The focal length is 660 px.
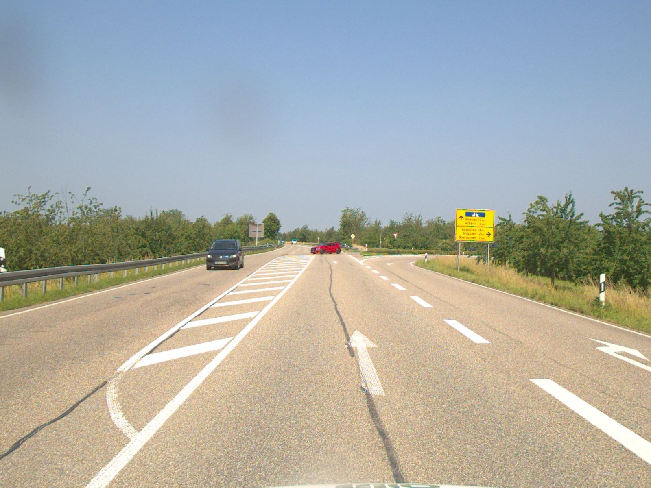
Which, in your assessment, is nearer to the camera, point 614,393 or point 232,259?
point 614,393

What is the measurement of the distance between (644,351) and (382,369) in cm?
492

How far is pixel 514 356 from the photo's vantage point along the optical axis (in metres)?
9.52

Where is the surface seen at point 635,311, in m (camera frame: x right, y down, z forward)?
(8.53, 1.77, 17.74)

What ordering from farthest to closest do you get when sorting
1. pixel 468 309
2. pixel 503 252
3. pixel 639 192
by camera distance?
pixel 503 252
pixel 639 192
pixel 468 309

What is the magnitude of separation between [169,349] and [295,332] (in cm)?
266

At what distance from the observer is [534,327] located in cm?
1324

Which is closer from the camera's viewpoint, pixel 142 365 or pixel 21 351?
pixel 142 365

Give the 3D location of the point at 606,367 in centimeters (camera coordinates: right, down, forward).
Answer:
(382, 160, 879)

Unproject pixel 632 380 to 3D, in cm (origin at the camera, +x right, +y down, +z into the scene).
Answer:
(376, 159, 791)

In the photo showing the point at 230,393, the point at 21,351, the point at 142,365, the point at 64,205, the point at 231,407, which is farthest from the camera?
the point at 64,205

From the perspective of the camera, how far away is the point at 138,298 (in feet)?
64.3

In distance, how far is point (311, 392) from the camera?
705 centimetres

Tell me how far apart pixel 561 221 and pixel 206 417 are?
4623 centimetres

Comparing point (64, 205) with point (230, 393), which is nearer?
point (230, 393)

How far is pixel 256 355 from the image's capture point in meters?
9.28

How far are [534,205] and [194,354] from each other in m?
42.6

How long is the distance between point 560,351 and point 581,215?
133ft

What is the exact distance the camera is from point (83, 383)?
7.48 meters

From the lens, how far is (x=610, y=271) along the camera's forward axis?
3649 centimetres

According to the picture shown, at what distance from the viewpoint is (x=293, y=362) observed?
8802 millimetres

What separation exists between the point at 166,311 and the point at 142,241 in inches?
1445

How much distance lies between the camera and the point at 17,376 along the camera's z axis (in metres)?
7.94
